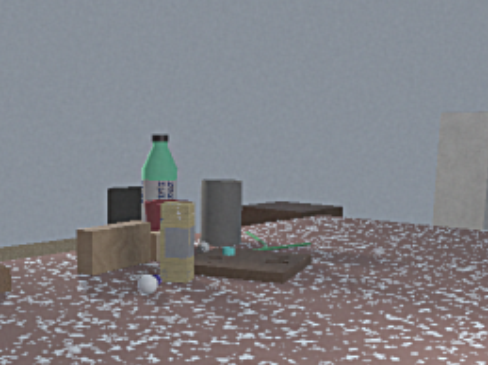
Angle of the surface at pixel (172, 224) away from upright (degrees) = 0
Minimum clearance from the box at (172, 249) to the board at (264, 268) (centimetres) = 2.3
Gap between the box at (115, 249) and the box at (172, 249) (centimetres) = 8.4
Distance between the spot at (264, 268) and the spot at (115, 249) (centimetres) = 21.1
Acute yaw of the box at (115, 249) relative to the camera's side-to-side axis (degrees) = 61
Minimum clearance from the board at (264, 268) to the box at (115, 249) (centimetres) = 6.9
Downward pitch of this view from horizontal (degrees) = 4
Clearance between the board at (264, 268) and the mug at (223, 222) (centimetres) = 9.6
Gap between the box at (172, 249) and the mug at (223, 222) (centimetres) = 28.1
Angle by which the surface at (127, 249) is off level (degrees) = 90
